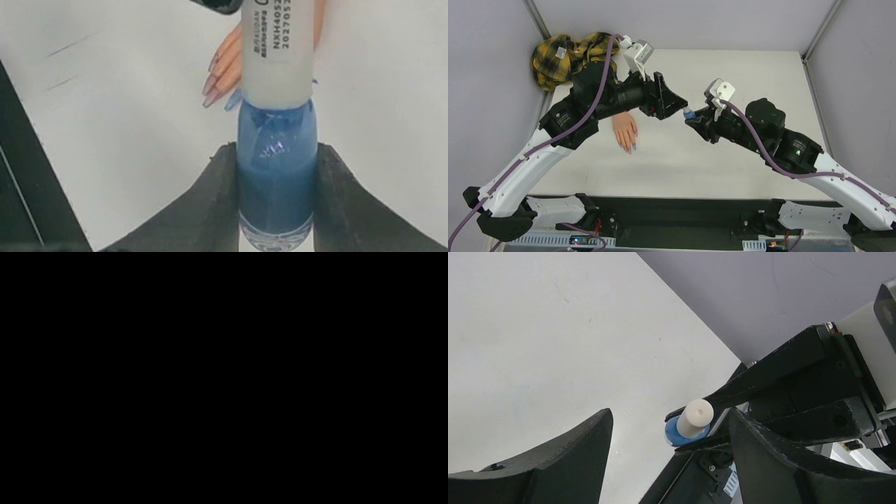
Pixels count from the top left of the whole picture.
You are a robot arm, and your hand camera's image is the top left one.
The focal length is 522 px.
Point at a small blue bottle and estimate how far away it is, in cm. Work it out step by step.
Location: (276, 168)
Endpoints: (243, 73), (311, 73)
Apparent size = 311 - 243 = 68 px
Real size ≈ 1.5 cm
Depth = focal length * real size / apparent size = 522 * 1.5 / 68 = 11.5 cm
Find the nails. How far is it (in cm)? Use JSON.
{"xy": [210, 99], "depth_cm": 54.8}
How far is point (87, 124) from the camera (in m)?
0.53
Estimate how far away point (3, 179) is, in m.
0.50
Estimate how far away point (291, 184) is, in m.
0.12
